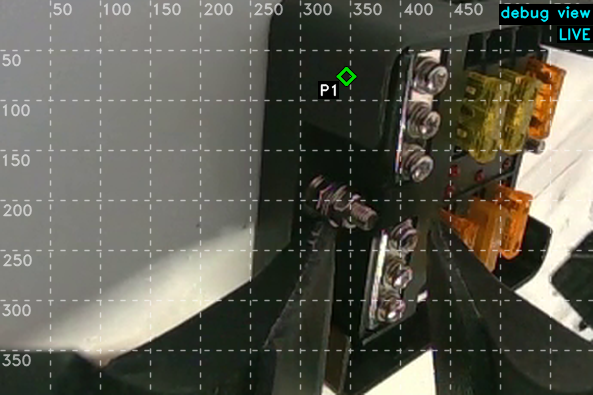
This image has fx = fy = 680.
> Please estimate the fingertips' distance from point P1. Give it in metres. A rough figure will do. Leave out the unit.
0.04
